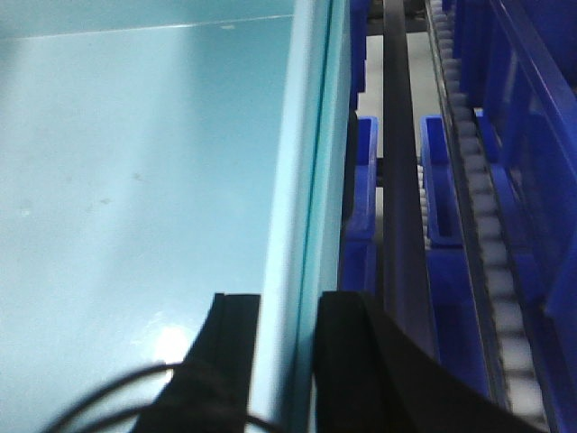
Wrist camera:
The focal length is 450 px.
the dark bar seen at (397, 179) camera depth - 19.4 in
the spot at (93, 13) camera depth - 9.4 in
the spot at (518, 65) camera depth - 16.6 in
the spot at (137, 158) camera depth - 8.8 in
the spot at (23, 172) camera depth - 9.2 in
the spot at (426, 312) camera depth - 14.8 in
